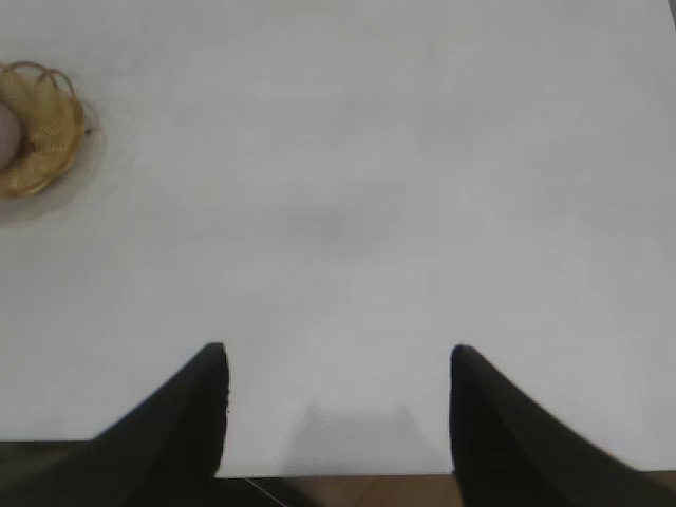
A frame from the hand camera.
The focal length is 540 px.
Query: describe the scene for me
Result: A mostly empty white tabletop seen from above. A small woven basket with a rounded pinkish item in it is cut off by the left edge, and two dark gripper fingers reach in from the bottom.
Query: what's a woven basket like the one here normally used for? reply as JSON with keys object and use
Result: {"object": "woven basket", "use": "holding or carrying small items such as fruit or bread"}
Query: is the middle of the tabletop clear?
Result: Yes, there is nothing on the middle of the table.
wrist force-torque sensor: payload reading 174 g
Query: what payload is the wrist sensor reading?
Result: The wrist sensor reads a payload of 174 g.
Query: I'd like the distance from the camera to the point @ (6, 136). In millimeters, please. A rough figure will do. Tell me briefly.
Result: In camera coordinates, the point @ (6, 136) has a depth of 389mm.
